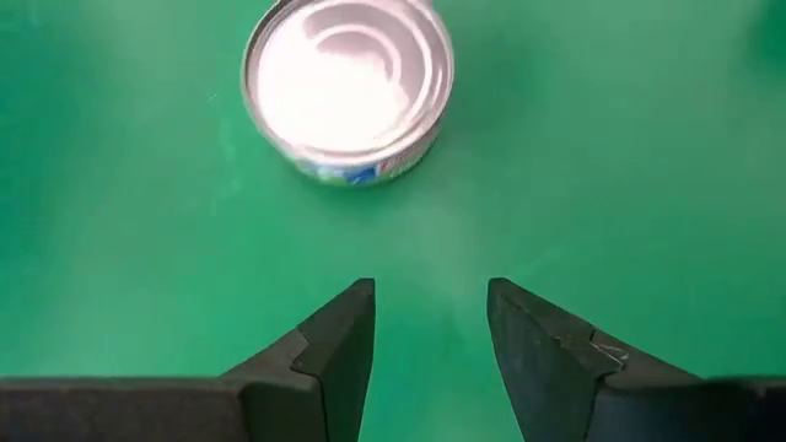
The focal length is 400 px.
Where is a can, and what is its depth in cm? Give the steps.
Position in the image: (346, 89)
Edges: (243, 93), (450, 93)
Span in pixels = 450 - 243 = 207 px
True span ≈ 7.8 cm
Distance = focal length * true span / span in pixels = 400 * 7.8 / 207 = 15.1 cm
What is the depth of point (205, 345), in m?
0.170
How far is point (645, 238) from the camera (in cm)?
17.5
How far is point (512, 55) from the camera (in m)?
0.193
